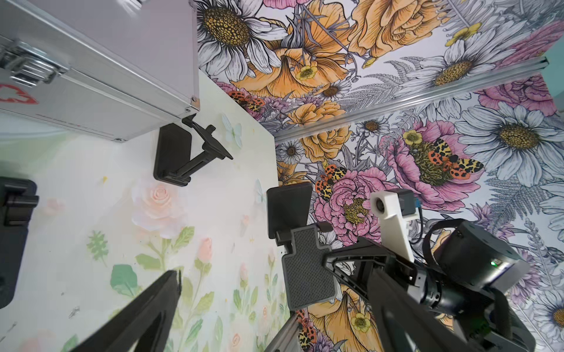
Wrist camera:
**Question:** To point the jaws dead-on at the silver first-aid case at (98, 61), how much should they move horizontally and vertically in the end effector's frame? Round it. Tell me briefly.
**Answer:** Go 15 cm left and 9 cm up.

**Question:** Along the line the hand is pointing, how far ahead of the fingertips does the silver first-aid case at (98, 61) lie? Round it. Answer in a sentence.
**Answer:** Depth-wise, along the approach, the silver first-aid case at (98, 61) lies in front of the fingers by 12 cm.

